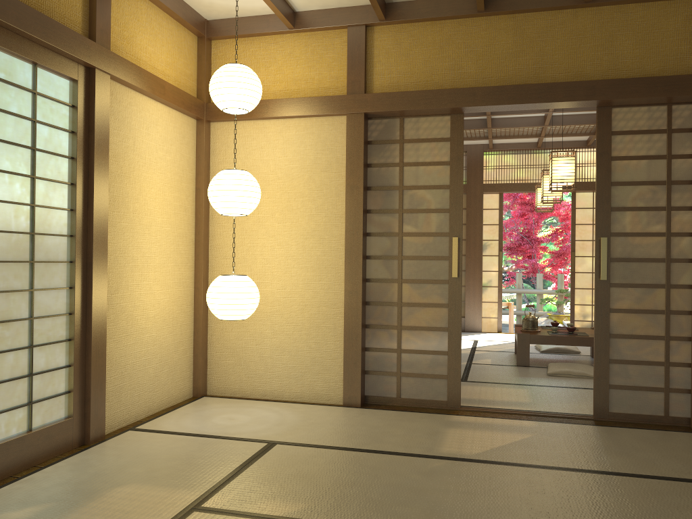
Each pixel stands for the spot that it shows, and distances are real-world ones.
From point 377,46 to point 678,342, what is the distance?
9.97 ft

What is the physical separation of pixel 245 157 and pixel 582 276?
6.43 metres

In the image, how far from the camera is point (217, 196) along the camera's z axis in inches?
156

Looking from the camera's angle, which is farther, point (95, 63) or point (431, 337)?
point (431, 337)

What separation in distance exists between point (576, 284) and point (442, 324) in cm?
557

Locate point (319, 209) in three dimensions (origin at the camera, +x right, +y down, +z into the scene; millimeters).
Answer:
(-208, -392, 4670)

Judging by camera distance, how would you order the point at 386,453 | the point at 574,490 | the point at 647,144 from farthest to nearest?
the point at 647,144
the point at 386,453
the point at 574,490

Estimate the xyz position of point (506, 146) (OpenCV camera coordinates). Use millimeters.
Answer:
(2522, -1768, 9415)

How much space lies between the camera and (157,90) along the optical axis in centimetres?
416

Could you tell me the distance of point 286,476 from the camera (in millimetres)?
3029

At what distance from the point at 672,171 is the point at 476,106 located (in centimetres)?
143

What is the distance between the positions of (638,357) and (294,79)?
3.28m

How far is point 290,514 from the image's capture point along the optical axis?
101 inches

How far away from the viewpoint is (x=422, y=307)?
4.60 m

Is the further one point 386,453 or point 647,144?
point 647,144

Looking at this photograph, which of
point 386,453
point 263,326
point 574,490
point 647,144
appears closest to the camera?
point 574,490

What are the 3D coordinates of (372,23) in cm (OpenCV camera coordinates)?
(20, -178, 451)

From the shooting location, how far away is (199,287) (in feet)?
15.8

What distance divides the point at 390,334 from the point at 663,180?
7.32ft

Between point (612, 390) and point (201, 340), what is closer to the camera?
point (612, 390)

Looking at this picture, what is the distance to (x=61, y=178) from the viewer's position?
3380 mm

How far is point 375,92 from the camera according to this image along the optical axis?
457 cm

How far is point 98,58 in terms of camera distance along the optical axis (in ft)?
11.6
